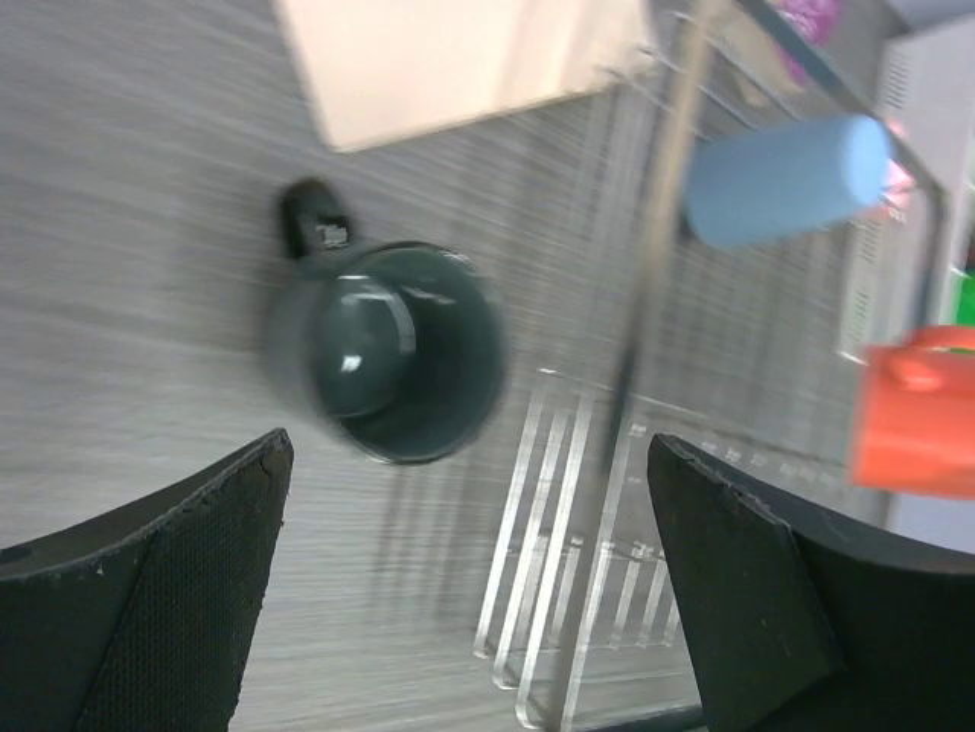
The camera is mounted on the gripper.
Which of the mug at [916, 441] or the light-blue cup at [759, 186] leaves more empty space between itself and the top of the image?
The mug
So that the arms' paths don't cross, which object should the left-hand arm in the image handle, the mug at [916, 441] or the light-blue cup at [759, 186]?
The light-blue cup
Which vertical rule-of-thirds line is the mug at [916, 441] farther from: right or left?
Left
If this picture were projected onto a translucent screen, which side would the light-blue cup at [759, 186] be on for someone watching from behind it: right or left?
Left
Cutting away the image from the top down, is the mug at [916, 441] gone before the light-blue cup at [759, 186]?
No
